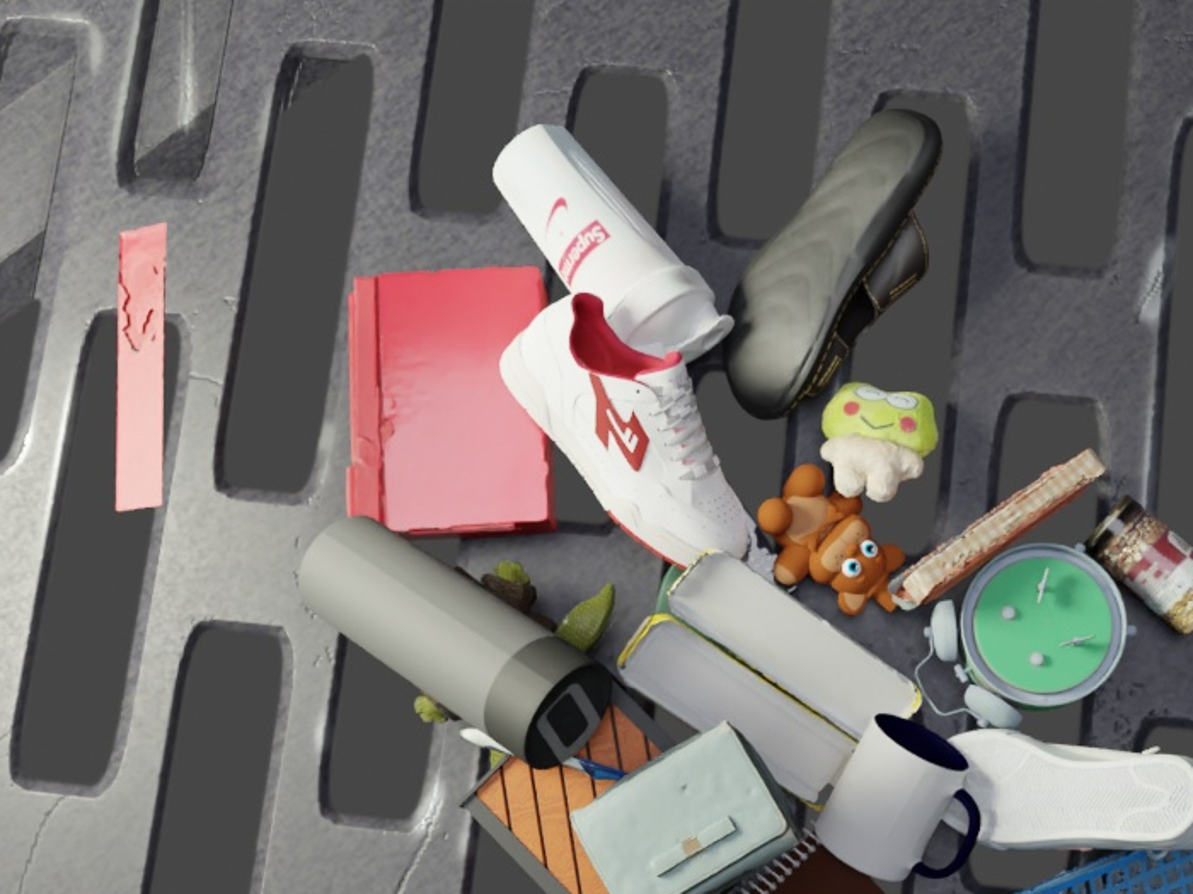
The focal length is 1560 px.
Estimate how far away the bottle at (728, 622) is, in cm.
119.2
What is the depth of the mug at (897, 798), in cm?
114.2
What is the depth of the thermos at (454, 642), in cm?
108.3
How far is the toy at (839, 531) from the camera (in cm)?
120.5
